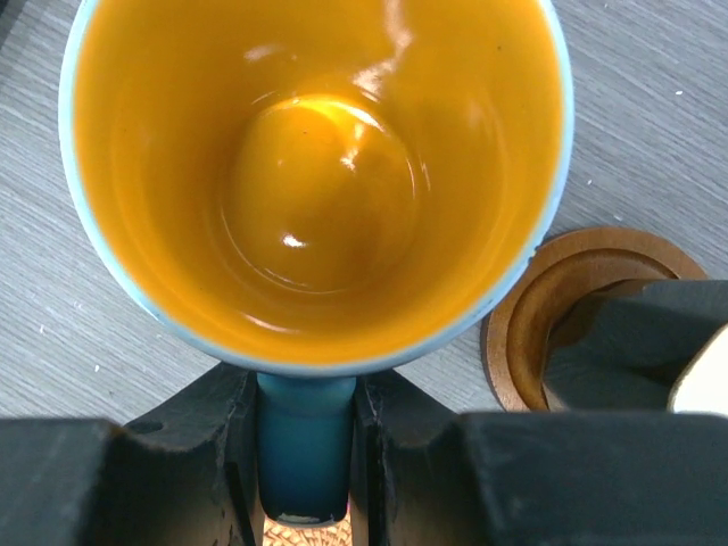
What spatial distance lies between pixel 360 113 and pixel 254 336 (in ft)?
0.244

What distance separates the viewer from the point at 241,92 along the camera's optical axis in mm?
121

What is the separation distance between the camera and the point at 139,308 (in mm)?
237

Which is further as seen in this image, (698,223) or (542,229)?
(698,223)

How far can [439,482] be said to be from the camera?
44 mm

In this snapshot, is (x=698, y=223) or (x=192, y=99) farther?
(x=698, y=223)

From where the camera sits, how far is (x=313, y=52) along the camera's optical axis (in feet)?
0.389

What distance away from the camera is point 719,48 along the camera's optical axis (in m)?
0.248

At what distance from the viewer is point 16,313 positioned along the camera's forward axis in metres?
0.234

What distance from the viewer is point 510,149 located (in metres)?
0.092

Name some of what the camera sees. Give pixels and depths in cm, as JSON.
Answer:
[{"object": "blue cup", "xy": [319, 171], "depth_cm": 13.5}]

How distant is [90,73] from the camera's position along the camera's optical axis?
0.077m

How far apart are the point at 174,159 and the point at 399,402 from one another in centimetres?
7.0

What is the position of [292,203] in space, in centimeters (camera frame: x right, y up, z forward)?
(-2.0, 1.9, 13.5)

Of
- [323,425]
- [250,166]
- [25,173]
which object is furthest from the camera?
[25,173]

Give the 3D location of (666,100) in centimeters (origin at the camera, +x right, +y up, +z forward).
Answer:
(14.3, 8.2, 24.7)

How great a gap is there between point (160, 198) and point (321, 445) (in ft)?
0.200

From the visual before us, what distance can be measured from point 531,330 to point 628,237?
6.2cm
